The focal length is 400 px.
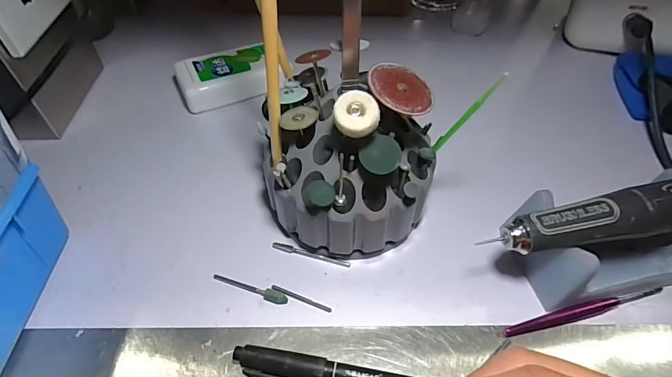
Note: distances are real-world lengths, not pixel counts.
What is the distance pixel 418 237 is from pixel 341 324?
76 millimetres

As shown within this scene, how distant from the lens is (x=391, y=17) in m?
0.453

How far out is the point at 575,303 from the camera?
221 mm

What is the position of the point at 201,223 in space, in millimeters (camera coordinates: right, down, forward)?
(-90, 23, 270)

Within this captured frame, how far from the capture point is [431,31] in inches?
17.52

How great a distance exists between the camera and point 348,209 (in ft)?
0.702

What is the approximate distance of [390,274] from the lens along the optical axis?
0.243m

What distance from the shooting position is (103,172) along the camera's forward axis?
0.976 feet

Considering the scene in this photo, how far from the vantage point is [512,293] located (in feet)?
0.771

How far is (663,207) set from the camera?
20.9 cm

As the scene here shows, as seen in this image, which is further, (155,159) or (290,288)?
(155,159)

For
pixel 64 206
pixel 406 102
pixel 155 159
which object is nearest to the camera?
pixel 406 102

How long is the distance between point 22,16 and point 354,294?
0.279 metres

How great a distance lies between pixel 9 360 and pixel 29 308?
0.026 m

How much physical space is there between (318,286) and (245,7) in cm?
32.9

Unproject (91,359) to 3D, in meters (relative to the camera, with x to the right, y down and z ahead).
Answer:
(-0.126, 0.088, 0.208)

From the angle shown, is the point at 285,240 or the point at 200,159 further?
the point at 200,159

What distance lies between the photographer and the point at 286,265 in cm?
24.5

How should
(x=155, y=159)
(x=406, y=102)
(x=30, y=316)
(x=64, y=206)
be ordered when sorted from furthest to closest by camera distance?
(x=155, y=159) → (x=64, y=206) → (x=30, y=316) → (x=406, y=102)

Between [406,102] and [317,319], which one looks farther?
[317,319]

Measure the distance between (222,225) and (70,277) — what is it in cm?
9.1

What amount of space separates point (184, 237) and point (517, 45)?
37.5cm

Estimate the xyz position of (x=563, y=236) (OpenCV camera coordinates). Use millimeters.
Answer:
(116, 25, 206)
